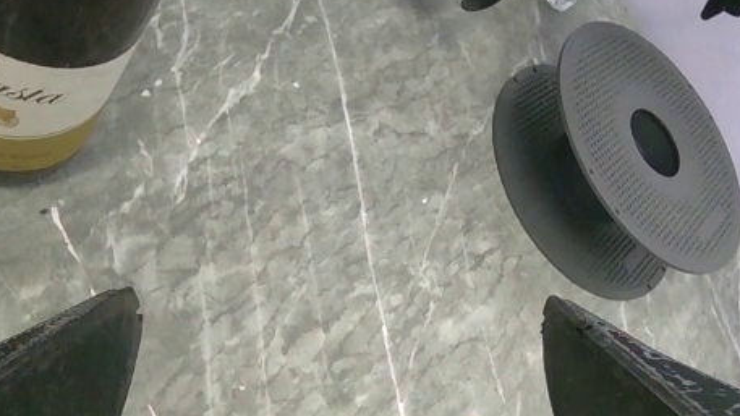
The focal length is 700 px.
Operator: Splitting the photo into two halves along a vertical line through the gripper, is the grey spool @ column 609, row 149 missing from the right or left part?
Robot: Left.
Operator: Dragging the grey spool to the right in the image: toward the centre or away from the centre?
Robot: Away from the centre.
